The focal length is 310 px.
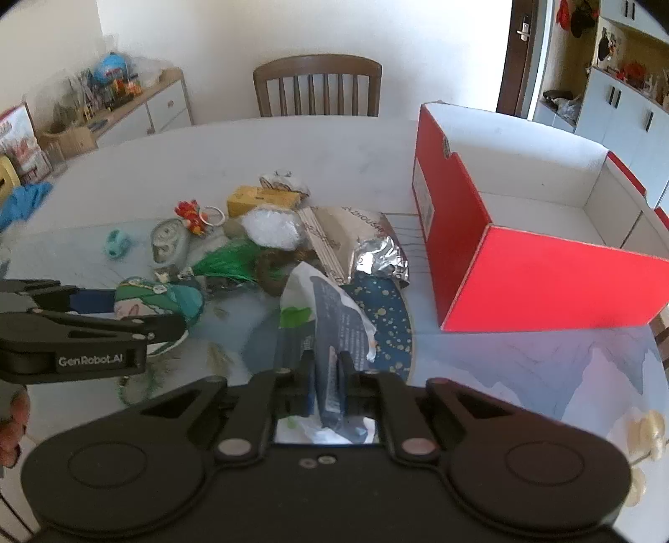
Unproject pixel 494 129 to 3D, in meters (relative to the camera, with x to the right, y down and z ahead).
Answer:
(0.186, -0.175, 0.282)

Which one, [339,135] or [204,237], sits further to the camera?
[339,135]

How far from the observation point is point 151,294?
0.635 feet

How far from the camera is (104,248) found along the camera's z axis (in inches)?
11.27

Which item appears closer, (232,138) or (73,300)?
(73,300)

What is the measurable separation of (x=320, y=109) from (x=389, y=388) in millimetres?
1181

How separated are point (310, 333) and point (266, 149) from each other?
1.238 feet

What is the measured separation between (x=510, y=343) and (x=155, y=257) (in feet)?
1.10

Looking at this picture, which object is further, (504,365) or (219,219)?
(219,219)

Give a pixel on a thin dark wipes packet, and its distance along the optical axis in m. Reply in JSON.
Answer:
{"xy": [335, 330], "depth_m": 0.142}

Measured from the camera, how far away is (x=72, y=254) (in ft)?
1.02

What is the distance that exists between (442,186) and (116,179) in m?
0.51

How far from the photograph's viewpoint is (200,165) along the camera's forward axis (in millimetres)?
417

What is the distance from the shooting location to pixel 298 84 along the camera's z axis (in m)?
0.96

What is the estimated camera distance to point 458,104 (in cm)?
102.6

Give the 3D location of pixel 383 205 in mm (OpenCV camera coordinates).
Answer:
(61, -89, 334)

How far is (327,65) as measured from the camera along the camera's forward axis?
88.6cm

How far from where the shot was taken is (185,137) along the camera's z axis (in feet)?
1.63
